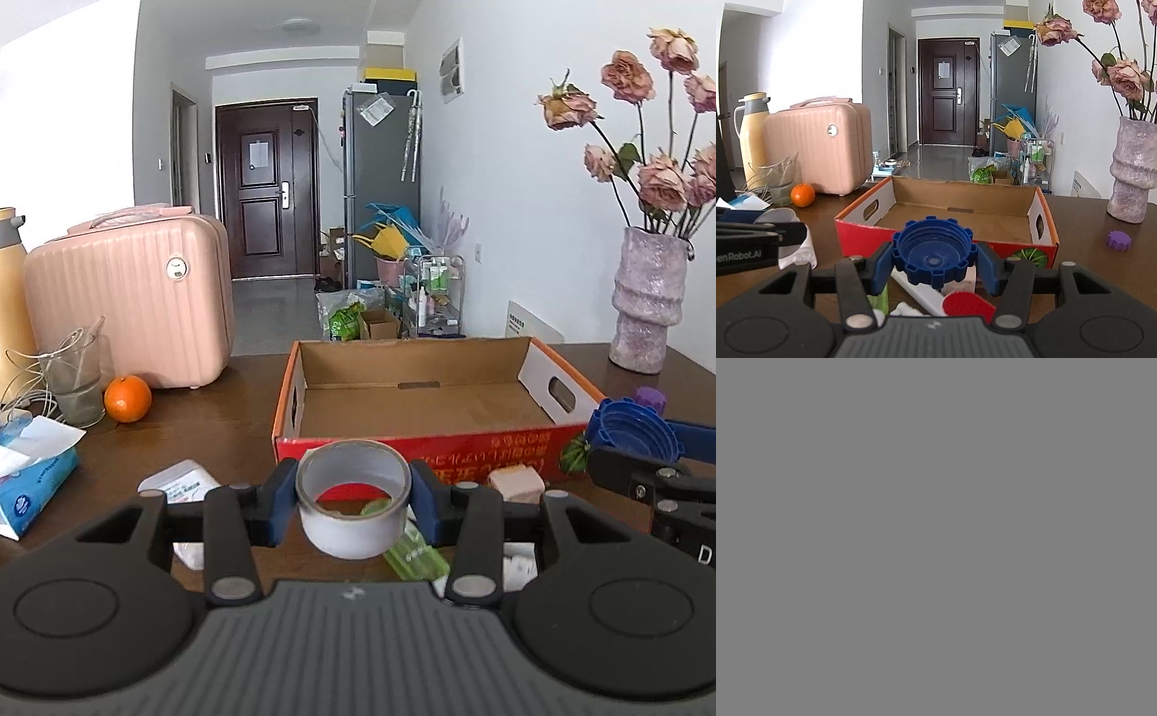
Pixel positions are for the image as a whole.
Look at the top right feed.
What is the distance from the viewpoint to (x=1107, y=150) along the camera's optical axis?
1012 millimetres

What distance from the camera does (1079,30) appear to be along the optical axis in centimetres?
122.4

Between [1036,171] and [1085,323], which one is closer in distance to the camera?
[1085,323]

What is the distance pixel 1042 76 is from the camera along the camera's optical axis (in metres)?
2.40

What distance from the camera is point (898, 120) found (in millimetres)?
4168

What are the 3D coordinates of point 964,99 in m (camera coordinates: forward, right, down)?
(4.684, 0.547, -1.519)

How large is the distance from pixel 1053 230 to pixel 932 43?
4918mm

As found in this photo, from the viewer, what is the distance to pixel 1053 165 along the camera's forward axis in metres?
1.96

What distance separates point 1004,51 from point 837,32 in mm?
2025

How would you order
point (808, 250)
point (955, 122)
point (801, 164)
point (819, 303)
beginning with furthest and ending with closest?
point (955, 122), point (801, 164), point (808, 250), point (819, 303)

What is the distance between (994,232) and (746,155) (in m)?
0.77

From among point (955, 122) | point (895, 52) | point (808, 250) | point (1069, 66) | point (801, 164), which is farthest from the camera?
point (955, 122)

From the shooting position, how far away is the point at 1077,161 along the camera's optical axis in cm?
142.1

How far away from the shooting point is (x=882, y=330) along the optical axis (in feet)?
0.17

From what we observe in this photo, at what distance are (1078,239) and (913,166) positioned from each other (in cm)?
332.2

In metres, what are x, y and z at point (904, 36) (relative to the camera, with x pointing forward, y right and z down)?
(3.865, -0.541, -2.473)

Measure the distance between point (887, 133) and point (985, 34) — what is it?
2.67 metres

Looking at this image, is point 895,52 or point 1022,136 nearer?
point 1022,136

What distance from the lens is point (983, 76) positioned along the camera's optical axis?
446.3 cm

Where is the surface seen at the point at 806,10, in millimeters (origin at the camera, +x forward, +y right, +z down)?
(2469, -1692, -2240)

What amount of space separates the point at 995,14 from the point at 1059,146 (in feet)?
10.79

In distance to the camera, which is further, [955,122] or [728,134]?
[955,122]

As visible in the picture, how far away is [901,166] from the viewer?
3.42 m
